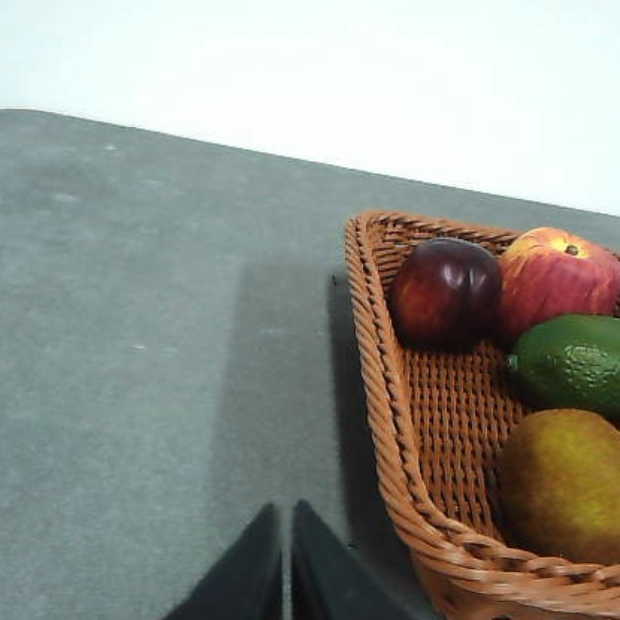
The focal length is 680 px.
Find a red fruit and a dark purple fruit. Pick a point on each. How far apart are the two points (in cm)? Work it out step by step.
Red fruit: pixel (560, 275), depth ≈ 38.0 cm
Dark purple fruit: pixel (444, 292), depth ≈ 37.2 cm
Gap across the image ≈ 6.7 cm
Depth gap = 38.0 - 37.2 = 0.8 cm
Distance = √(gap across the image² + depth gap²) = √(6.7² + 0.8²) = 6.7 cm
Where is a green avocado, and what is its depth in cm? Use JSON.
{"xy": [590, 363], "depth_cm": 33.9}
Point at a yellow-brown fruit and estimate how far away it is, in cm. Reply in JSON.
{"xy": [583, 484], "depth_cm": 25.8}
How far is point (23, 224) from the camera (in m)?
0.47
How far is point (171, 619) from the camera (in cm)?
8.4
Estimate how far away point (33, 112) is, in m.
0.68
